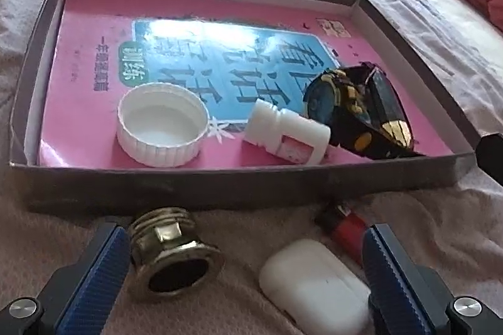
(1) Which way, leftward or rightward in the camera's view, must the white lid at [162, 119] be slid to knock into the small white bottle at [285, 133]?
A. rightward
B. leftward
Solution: A
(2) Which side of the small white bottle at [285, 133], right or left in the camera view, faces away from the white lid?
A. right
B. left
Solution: A
